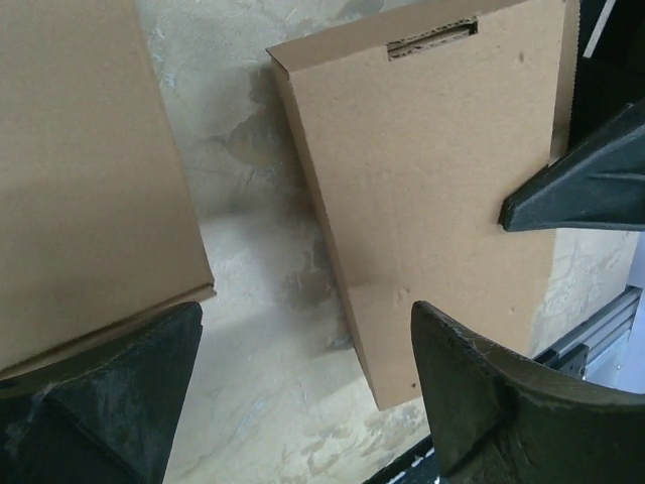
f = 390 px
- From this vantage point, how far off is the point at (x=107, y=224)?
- 12.2 cm
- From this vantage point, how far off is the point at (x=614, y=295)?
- 58.4 cm
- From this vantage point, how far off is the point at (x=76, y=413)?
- 7.2 cm
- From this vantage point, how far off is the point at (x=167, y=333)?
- 11.5 cm
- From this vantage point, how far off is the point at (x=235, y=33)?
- 16.1 cm
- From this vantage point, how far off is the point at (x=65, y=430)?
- 7.0 cm
